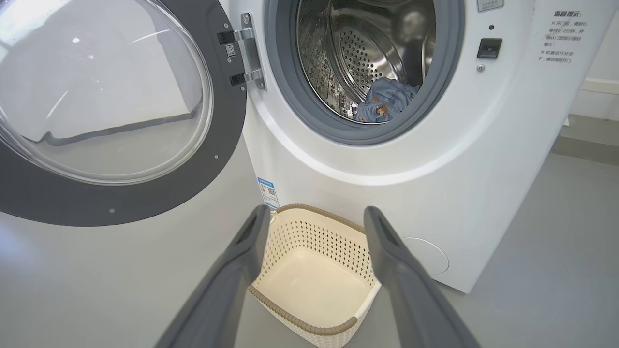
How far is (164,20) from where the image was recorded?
336 mm

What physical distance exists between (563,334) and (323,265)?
1.528 ft

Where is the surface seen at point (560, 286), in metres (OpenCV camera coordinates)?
(0.525, 0.238, 0.468)

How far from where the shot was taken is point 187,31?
0.357 m

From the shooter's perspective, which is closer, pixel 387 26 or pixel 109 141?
pixel 109 141

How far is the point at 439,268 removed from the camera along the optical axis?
46.4cm

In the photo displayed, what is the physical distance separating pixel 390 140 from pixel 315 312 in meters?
0.374

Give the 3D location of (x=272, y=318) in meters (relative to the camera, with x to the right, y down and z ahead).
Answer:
(-0.075, 0.297, 0.482)

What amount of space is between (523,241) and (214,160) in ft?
2.449

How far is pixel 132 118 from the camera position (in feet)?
1.184

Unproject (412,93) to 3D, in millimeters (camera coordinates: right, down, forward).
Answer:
(210, -161, 480)

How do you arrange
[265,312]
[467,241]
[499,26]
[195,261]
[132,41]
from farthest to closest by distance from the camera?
[195,261] > [265,312] > [467,241] > [132,41] > [499,26]

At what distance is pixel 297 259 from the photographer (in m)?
0.596

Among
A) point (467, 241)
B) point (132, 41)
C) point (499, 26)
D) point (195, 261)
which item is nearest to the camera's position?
point (499, 26)

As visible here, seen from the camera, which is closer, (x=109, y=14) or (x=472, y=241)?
(x=109, y=14)

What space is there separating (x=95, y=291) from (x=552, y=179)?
1.370 metres

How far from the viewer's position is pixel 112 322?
1.629ft

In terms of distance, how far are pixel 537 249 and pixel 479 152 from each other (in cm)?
44.9

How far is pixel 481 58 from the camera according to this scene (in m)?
0.273

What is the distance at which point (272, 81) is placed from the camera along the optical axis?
47.4cm

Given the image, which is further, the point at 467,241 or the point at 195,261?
the point at 195,261

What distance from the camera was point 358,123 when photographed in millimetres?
475

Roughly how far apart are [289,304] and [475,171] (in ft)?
1.410
